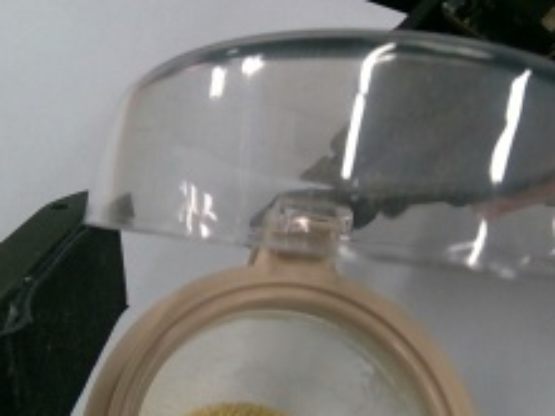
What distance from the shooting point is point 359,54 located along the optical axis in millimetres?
63

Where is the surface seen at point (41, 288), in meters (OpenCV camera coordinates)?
(-0.032, 0.011, 0.075)

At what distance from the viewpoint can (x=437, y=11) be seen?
0.172 m

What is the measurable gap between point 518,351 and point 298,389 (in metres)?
0.099

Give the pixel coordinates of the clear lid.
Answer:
(374, 155)

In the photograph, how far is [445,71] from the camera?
0.062 meters

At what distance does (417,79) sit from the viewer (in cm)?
6.2

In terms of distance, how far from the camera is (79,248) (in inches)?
3.31

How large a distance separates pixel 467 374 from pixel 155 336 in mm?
159

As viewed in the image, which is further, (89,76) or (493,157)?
(89,76)

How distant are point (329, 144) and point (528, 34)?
105 mm

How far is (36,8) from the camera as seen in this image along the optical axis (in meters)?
0.324

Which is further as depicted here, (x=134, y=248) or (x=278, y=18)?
(x=278, y=18)

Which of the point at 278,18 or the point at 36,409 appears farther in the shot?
the point at 278,18

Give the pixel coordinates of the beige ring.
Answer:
[286, 311]

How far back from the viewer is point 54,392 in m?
0.080

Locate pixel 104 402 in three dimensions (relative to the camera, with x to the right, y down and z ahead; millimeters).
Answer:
(-29, 33, 93)

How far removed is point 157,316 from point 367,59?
0.074 metres

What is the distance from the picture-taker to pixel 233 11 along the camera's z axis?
0.358 metres
